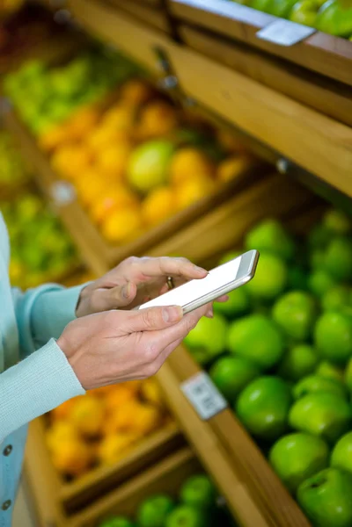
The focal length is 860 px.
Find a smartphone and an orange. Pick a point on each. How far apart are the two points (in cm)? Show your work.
Smartphone: pixel (209, 285), depth ≈ 80.8 cm
Orange: pixel (112, 203), depth ≈ 144.7 cm
Difference across the image ≈ 18.5 cm
Depth difference = 144.7 - 80.8 = 63.9 cm
Straight-line distance = √(difference across the image² + depth difference²) = √(18.5² + 63.9²) = 66.5 cm
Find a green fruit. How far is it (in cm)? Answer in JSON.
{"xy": [265, 407], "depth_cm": 100.3}
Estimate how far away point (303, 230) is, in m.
1.279
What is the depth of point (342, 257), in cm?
112.4
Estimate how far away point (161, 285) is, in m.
0.927
